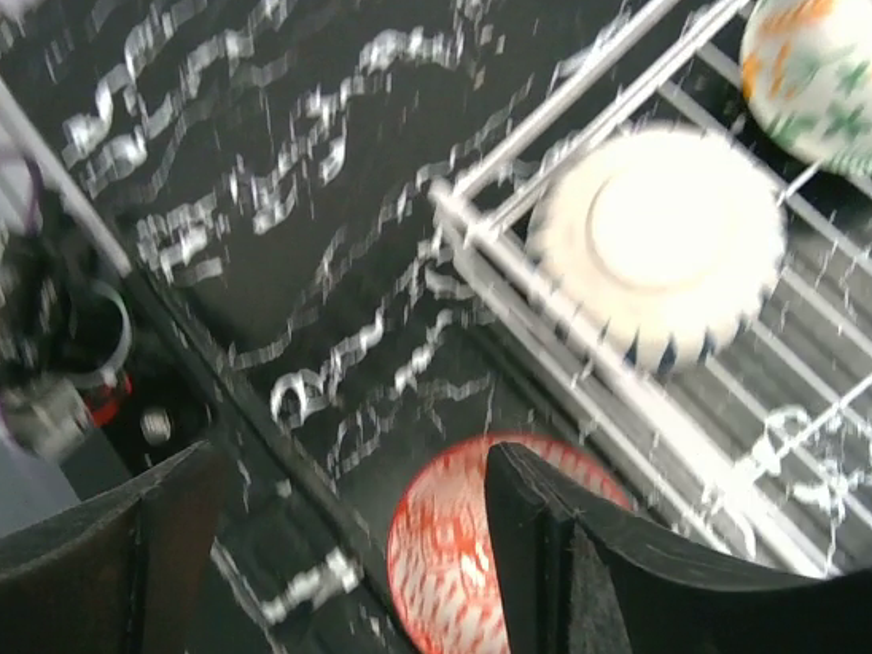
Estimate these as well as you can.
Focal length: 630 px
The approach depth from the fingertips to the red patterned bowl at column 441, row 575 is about 4.8 cm.
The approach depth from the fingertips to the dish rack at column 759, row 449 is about 9.0 cm.
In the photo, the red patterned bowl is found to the right of the gripper.
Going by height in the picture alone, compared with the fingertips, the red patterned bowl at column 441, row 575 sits lower.
